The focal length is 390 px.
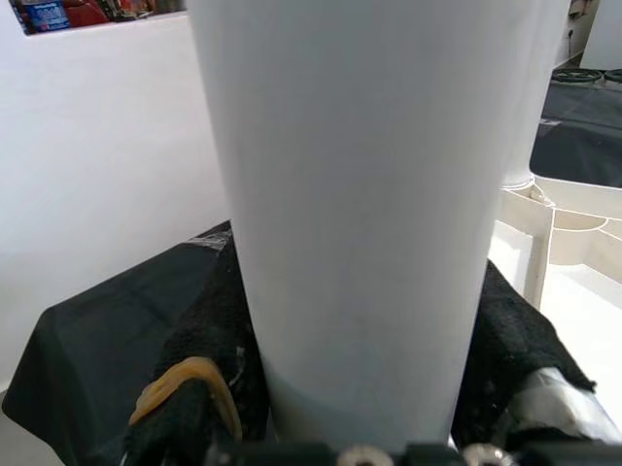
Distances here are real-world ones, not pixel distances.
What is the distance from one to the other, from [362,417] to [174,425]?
0.093 ft

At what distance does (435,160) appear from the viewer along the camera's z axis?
0.178 feet

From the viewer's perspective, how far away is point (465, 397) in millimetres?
64

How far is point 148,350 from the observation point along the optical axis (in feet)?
0.946

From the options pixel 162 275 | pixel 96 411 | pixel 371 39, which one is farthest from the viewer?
pixel 162 275

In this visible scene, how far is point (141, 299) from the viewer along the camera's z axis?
0.336 m

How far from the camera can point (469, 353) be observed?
0.063m

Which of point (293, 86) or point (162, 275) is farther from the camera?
point (162, 275)

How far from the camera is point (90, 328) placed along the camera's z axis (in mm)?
315

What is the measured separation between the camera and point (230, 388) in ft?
0.185

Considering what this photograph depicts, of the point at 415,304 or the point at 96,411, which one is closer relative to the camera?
the point at 415,304

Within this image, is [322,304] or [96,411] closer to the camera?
[322,304]

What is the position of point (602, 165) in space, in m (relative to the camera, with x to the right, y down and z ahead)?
(0.329, -0.072, 0.436)

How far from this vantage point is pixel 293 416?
0.207ft

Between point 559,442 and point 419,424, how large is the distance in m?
0.022

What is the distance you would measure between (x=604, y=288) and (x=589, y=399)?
23.7 cm

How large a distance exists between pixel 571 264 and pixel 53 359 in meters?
0.391

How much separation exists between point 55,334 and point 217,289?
0.322m

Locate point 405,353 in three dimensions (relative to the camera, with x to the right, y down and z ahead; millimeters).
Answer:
(13, 18, 55)

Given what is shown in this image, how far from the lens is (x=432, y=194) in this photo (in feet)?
0.185

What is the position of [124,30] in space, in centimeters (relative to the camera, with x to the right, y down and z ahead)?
(-43.6, -46.7, 90.7)

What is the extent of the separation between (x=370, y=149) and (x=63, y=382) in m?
0.312

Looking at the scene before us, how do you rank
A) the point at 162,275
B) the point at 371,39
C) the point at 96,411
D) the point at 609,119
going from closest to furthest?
the point at 371,39, the point at 96,411, the point at 162,275, the point at 609,119
